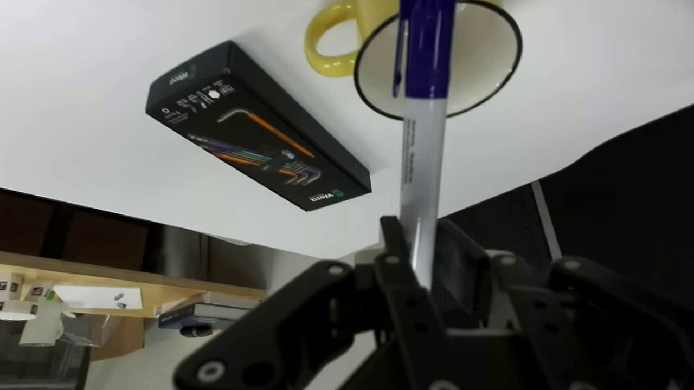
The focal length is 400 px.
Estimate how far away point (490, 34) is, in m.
0.22
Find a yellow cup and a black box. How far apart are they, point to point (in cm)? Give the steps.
Yellow cup: at (331, 64), depth: about 24.8 cm
Black box: at (218, 101), depth: about 32.8 cm
Gap across the image: about 9.7 cm
Depth gap = 32.8 - 24.8 = 8.0 cm
Straight-line distance = sqrt(gap across the image^2 + depth gap^2) = sqrt(9.7^2 + 8.0^2) = 12.6 cm
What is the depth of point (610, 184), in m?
0.72
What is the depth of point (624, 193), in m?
0.70
